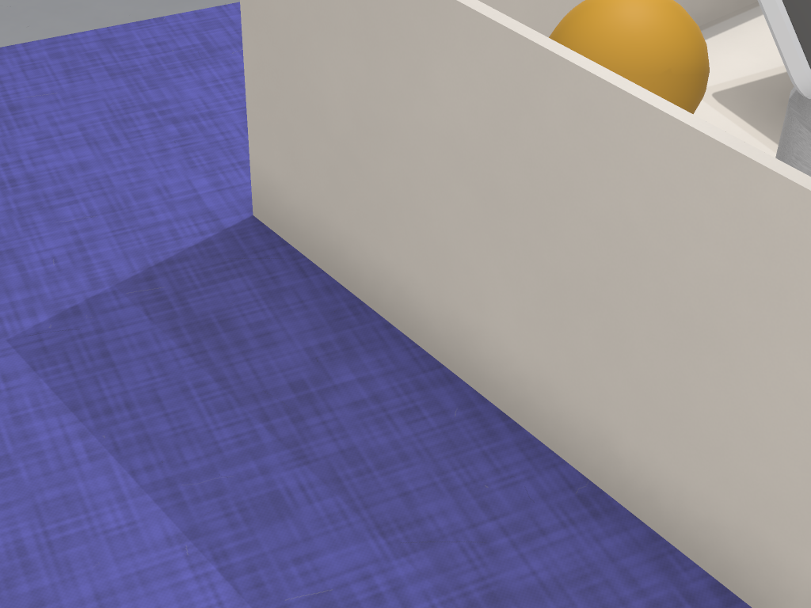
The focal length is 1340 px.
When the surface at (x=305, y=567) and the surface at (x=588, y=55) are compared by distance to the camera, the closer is the surface at (x=305, y=567).
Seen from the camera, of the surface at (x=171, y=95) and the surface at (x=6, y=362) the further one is the surface at (x=171, y=95).
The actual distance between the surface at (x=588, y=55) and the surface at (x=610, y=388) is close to 18.9 cm.
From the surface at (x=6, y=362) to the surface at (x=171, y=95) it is 23.2 cm.
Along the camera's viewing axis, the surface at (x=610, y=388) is 49.5 cm out.
